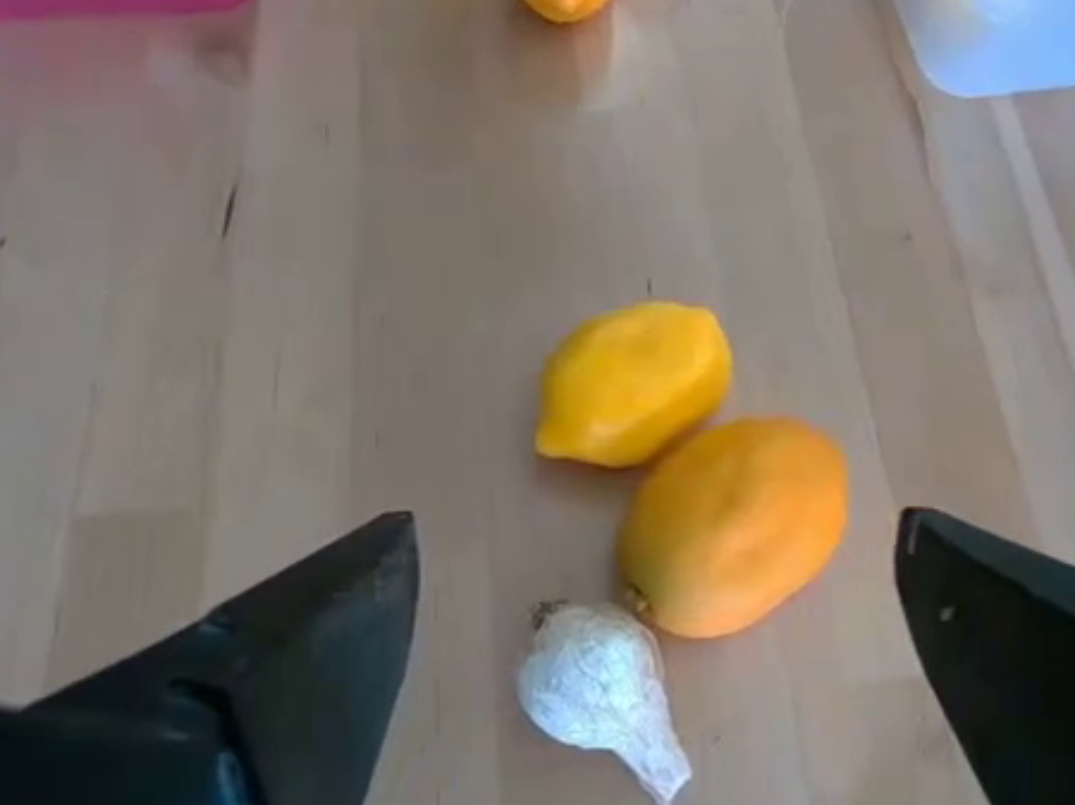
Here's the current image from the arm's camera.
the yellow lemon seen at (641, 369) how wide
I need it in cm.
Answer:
Around 6 cm
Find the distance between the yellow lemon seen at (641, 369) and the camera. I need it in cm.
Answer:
Around 24 cm
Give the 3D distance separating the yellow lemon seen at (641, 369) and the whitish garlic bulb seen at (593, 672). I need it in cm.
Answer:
Around 9 cm
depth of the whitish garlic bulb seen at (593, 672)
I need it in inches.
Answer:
Around 8 in
